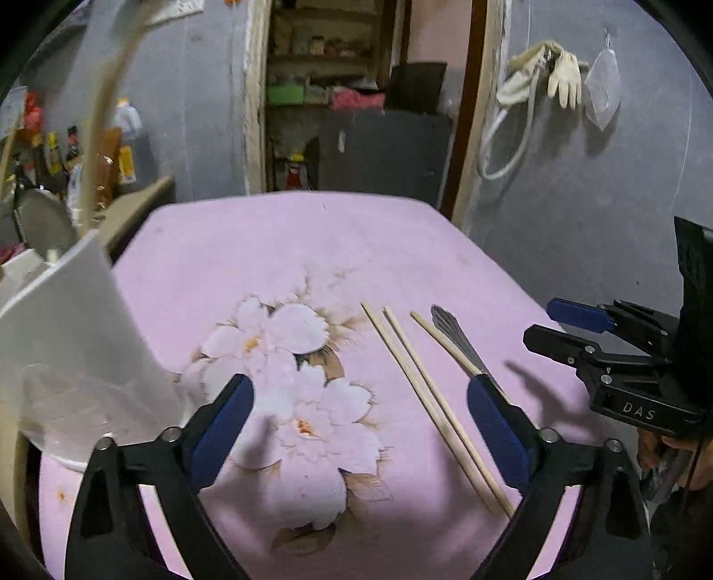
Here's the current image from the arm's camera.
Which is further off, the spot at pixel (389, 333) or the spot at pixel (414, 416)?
spot at pixel (389, 333)

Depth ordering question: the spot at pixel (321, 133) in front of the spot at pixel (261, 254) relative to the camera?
No

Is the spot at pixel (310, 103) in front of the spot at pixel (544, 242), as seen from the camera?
No

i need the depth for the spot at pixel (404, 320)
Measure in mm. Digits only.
223

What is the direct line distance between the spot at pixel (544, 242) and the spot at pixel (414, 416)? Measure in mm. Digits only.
824

